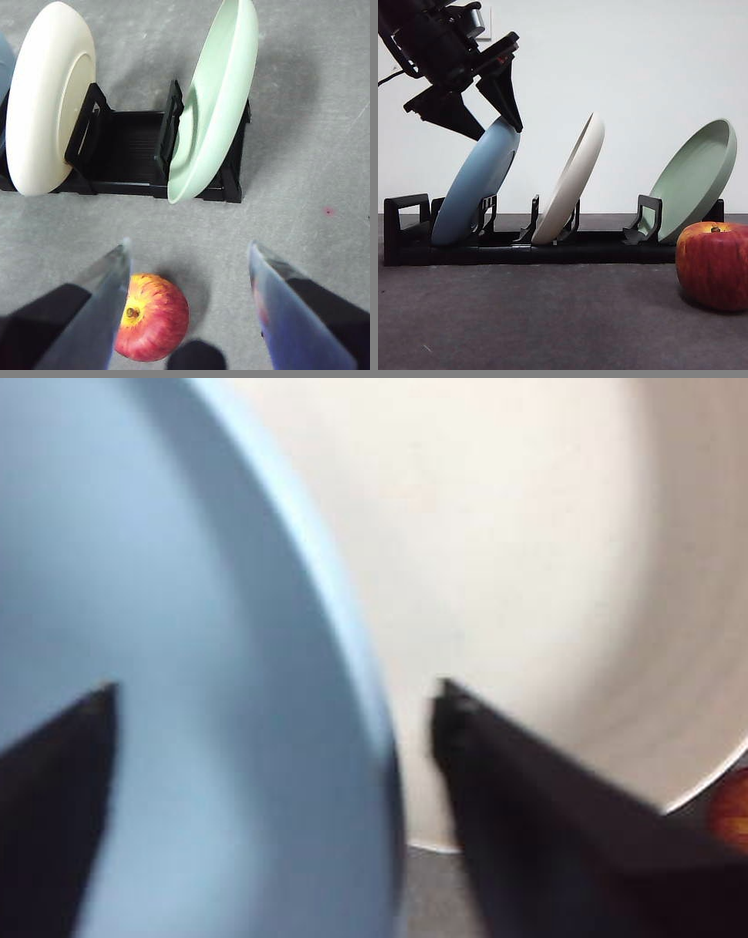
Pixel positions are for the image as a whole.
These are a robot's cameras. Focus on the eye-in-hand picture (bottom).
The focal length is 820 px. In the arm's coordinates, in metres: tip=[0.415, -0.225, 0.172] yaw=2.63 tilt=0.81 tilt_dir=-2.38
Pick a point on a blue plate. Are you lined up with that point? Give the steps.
Blue plate: pixel (9, 524)
Where the gripper would land if it went straight down: (232, 740)
Gap right in the picture ~ -0.047 m
Gap up in the picture ~ 0.048 m
Picture right, in the arm's axes = (cos(yaw), sin(yaw)) = (cos(2.63), sin(2.63)) = (-0.872, 0.490)
Picture up, in the arm's axes = (-sin(yaw), cos(yaw)) = (-0.490, -0.872)
Move = gap right * picture right + gap up * picture up = -0.047 * (-0.872, 0.490) + 0.048 * (-0.490, -0.872) = (0.017, -0.065) m
Target = tip + move = (0.415, -0.225) + (0.017, -0.065) = (0.432, -0.290) m
Length of the move = sqrt(0.017**2 + (-0.065)**2) = 0.067 m
Lined up (within 0.02 m)? 0.067 >= 0.02, so no
